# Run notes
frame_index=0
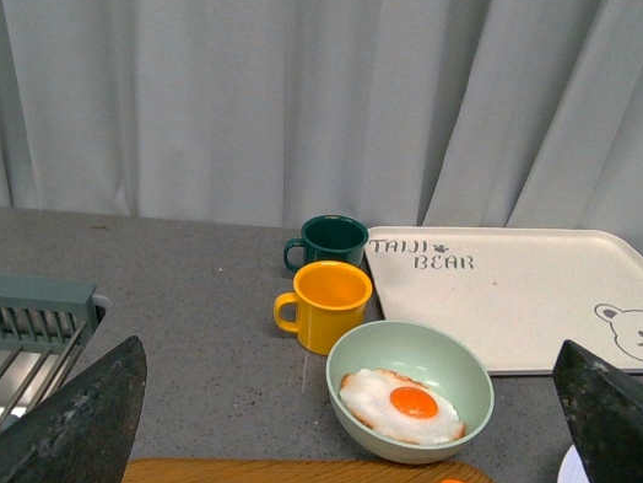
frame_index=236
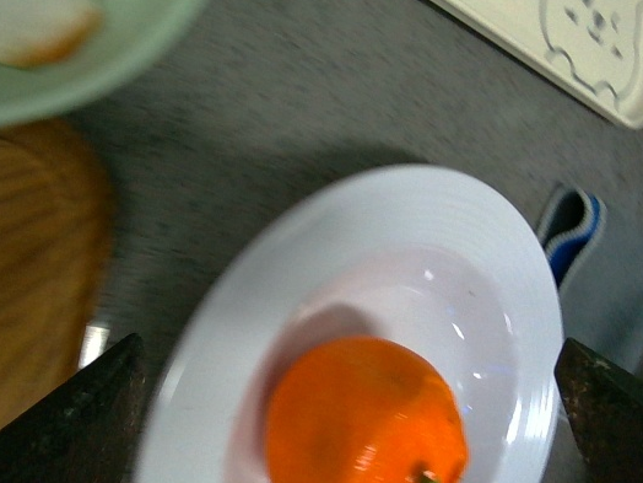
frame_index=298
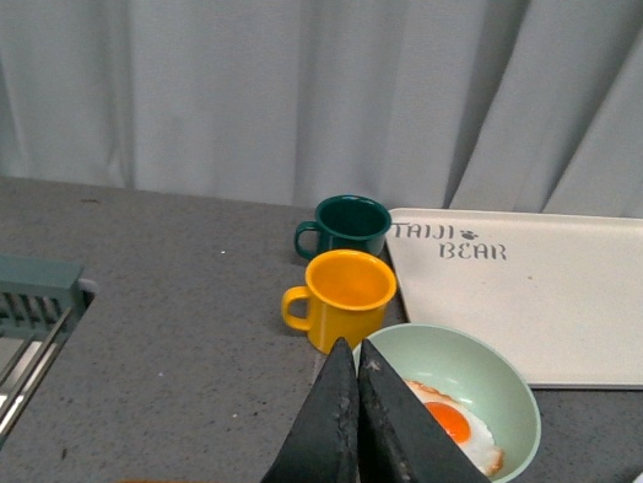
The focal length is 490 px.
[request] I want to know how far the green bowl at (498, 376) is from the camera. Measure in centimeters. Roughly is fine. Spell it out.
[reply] Thirty-six centimetres.
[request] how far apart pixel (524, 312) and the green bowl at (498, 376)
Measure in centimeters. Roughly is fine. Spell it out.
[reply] Sixteen centimetres.
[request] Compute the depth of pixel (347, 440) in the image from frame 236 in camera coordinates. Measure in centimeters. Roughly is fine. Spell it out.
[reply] Fourteen centimetres.
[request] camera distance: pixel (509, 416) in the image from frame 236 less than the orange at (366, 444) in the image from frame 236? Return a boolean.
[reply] False
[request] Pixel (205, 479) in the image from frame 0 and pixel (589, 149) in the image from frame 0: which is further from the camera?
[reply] Pixel (589, 149) in the image from frame 0.
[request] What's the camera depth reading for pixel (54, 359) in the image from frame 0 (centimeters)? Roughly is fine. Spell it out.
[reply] Fifty-two centimetres.
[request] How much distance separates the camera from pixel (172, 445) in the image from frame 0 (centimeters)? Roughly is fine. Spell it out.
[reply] Thirty-eight centimetres.
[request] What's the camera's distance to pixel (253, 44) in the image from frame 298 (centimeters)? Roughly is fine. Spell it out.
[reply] Fifty-two centimetres.
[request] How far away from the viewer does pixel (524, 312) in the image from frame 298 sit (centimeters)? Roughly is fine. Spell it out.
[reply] Fifty centimetres.
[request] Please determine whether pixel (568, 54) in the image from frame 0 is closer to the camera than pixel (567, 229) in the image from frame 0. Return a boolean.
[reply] True
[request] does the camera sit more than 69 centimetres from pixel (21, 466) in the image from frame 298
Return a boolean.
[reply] False
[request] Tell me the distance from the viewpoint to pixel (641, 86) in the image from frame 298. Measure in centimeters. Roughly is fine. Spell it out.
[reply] Fifty-two centimetres.
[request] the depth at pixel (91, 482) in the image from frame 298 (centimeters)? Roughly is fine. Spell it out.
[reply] Thirty-one centimetres.
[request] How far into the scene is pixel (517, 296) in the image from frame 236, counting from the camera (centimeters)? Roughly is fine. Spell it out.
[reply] Twenty-two centimetres.
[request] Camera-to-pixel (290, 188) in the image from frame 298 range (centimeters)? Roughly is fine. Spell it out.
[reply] Sixty-two centimetres.
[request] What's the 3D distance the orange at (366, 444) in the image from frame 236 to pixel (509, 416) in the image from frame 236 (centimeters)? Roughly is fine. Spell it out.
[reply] Thirteen centimetres.
